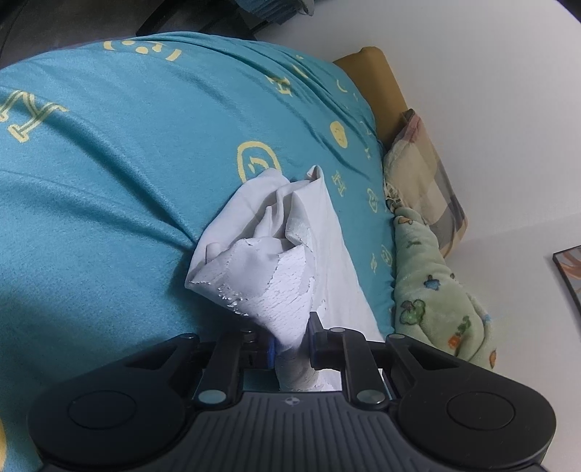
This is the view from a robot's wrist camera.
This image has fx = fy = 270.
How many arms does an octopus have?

An octopus has eight arms.

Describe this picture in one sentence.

A black two-jawed gripper reaches over a bed with a blue sheet and a crumpled pale cloth on it, with a few patterned fabric items near a plain wall.

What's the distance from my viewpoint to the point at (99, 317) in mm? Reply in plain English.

Along the camera's viewing axis, the point at (99, 317) is 105mm out.

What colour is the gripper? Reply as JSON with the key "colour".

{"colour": "black"}

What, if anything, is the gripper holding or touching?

It is gripping a crumpled whitish cloth.

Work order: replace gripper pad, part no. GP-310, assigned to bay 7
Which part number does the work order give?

The part number is GP-310.

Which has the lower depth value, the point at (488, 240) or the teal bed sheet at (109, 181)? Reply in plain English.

Of the point at (488, 240) and the teal bed sheet at (109, 181), the lower depth value goes to the teal bed sheet at (109, 181).

